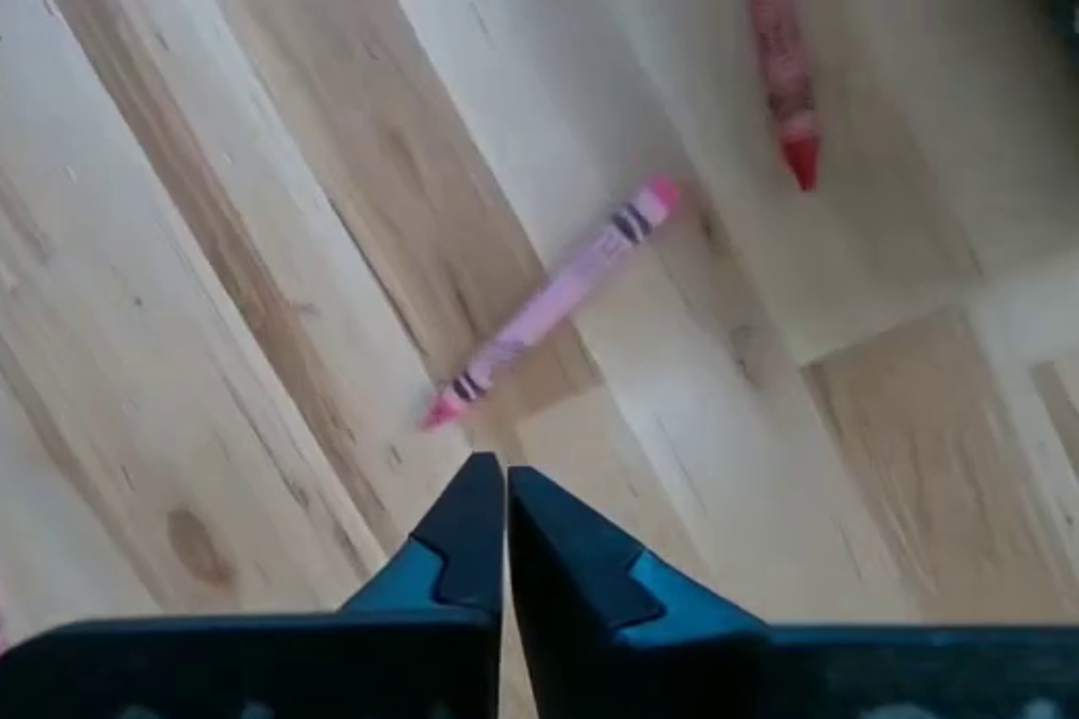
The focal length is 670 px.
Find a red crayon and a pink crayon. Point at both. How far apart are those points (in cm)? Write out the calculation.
Red crayon: at (785, 88), depth ≈ 15.3 cm
Pink crayon: at (549, 305), depth ≈ 18.1 cm
Gap in the image plane ≈ 6.9 cm
Depth gap = 18.1 - 15.3 = 2.8 cm
Total distance = √(gap in the image plane² + depth gap²) = √(6.9² + 2.8²) = 7.4 cm
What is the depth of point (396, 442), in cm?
20.4
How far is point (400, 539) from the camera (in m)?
0.212
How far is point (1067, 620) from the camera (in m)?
0.169
